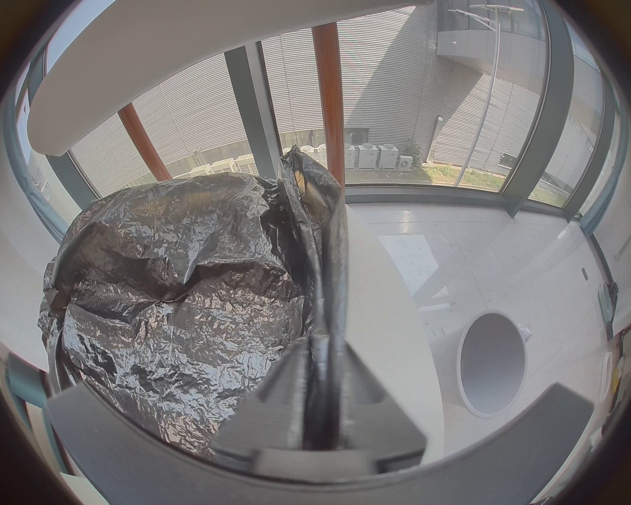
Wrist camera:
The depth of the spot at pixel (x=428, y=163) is 0.666 metres.
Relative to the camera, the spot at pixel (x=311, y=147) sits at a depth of 0.604 metres.
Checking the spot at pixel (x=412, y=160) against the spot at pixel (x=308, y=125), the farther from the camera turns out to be the spot at pixel (x=412, y=160).
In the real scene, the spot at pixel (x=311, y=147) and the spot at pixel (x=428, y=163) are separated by 0.562 metres, point to point.
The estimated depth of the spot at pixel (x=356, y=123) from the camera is 0.544 metres.
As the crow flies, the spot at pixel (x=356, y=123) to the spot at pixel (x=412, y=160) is 0.323 metres.
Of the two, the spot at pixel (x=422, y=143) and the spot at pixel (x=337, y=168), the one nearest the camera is the spot at pixel (x=337, y=168).
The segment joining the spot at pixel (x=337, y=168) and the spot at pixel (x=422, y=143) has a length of 0.658 metres.
